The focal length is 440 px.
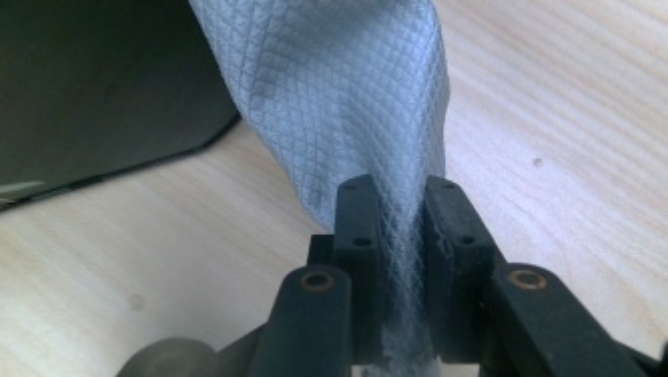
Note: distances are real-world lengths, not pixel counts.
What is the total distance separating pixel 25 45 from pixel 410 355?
11.3cm

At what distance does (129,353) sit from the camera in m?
0.169

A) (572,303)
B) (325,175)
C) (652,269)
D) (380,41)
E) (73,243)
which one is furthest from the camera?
(73,243)

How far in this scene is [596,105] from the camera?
16.0 centimetres

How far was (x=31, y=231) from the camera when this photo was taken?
17.7 cm

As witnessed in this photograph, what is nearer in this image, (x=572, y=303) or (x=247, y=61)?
(x=572, y=303)

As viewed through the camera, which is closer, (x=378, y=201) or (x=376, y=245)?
(x=376, y=245)

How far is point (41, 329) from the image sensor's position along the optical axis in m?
0.173

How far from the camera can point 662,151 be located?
156 millimetres

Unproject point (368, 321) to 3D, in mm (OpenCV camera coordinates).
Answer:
(6, 24, 78)

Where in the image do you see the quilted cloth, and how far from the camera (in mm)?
(334, 57), 101 mm

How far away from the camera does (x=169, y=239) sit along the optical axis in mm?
171

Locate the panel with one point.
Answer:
[51,77]

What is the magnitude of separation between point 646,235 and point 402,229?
0.118 metres

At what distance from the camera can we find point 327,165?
119mm

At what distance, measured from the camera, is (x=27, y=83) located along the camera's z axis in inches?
4.52

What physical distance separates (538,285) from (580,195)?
11.0cm

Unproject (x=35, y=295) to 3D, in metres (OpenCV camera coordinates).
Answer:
(-0.115, 0.042, 0.174)

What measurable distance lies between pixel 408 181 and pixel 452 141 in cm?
7.7
